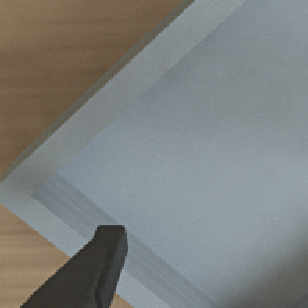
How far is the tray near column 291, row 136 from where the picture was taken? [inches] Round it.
6 inches
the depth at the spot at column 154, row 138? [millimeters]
171 millimeters
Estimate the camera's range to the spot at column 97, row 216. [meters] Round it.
0.18 meters
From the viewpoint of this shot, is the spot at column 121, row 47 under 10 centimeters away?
no
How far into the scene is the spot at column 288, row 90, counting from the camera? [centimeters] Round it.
16 centimeters
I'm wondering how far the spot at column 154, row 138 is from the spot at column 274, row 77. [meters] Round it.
0.04 meters
